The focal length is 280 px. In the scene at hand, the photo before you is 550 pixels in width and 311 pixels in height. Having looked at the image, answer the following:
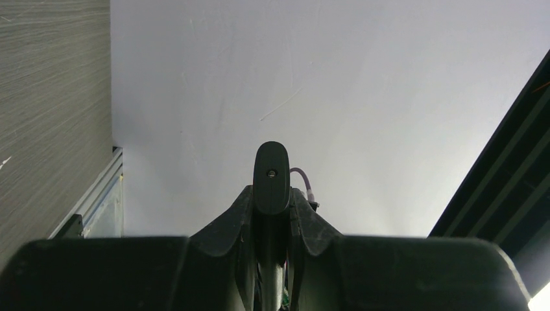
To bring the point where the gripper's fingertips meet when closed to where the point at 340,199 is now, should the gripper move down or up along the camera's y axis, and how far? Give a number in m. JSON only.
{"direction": "down", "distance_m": 0.103}

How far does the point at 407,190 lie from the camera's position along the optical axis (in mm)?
794

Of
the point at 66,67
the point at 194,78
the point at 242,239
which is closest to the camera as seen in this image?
the point at 242,239

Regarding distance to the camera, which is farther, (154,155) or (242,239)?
(154,155)

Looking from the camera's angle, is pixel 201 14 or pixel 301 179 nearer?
pixel 201 14

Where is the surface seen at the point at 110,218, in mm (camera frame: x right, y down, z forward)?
(-372, 140, 628)

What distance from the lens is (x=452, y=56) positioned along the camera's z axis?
60.9cm

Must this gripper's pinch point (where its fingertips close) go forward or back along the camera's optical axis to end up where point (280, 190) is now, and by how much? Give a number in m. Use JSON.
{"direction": "back", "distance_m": 0.043}

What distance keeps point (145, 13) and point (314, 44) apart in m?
0.32

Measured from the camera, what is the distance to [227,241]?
0.243 ft

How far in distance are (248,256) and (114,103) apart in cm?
60.2

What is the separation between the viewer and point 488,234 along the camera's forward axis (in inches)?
70.53

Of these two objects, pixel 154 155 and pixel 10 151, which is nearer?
pixel 10 151

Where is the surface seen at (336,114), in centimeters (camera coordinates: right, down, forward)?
(14.2, -9.7, 65.2)

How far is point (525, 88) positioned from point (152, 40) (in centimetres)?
85.9

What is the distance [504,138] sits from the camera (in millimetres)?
1822

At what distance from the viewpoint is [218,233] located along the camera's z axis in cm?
8.2

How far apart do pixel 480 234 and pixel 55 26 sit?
233.4 centimetres

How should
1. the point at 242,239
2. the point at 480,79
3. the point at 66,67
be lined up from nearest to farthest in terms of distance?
the point at 242,239 < the point at 66,67 < the point at 480,79

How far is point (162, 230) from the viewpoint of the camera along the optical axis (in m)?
0.77

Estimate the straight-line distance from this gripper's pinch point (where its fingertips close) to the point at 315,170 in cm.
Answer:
58.8

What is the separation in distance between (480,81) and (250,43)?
0.54 meters

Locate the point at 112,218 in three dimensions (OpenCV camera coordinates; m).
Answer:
(-0.374, 0.144, 0.641)

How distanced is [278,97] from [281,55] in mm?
89

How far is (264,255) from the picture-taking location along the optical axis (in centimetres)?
11.5

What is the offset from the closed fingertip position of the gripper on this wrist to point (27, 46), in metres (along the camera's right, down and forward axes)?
(-0.264, -0.136, 0.150)

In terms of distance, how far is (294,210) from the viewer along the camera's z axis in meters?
0.10
